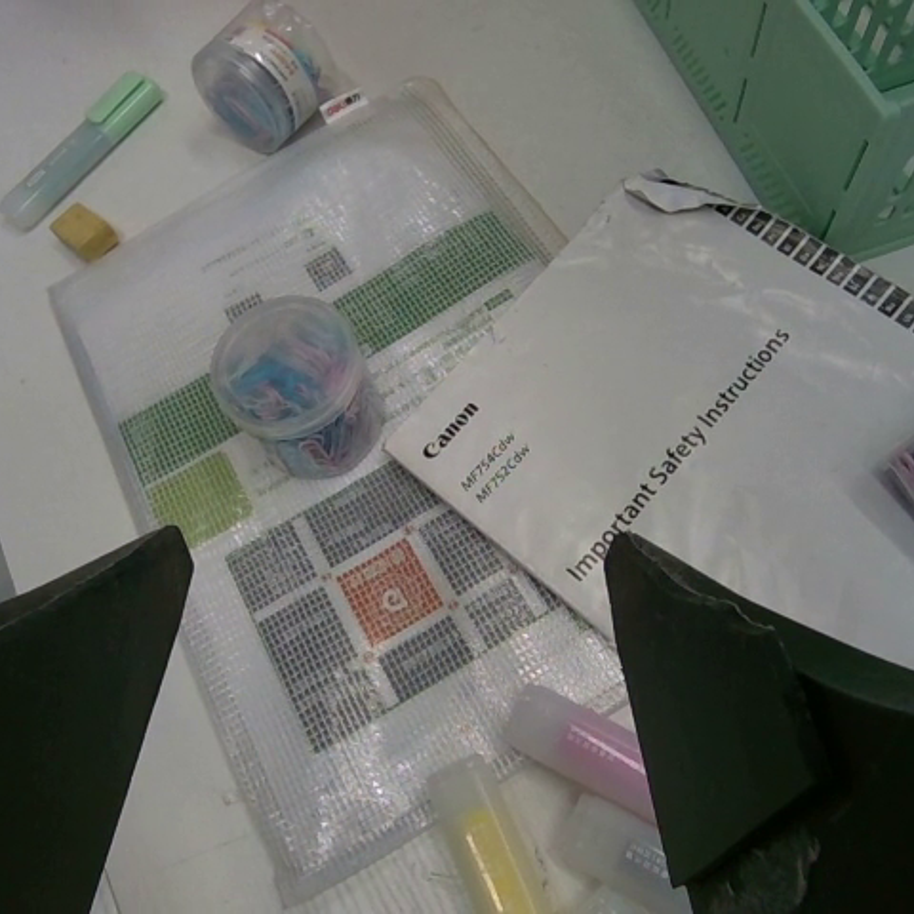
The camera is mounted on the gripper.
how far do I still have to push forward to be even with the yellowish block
Approximately 27.0 cm.
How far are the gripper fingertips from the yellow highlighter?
Approximately 15.7 cm.
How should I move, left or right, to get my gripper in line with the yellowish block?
Left.
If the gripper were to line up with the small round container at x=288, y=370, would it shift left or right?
Left.
